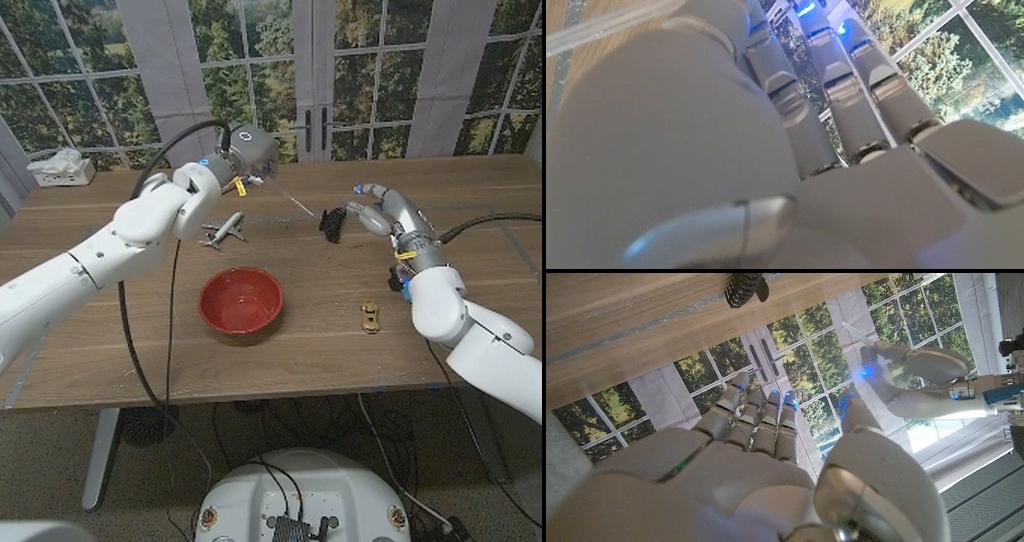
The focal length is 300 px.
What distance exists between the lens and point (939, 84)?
0.423m

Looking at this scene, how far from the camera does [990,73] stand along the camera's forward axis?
0.378 meters

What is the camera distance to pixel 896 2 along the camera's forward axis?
1.326 feet

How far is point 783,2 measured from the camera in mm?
504

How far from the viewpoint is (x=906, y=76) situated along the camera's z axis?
44.4cm

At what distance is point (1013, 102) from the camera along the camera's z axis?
0.379 m

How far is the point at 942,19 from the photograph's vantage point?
381 millimetres

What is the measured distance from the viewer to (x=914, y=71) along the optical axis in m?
0.435
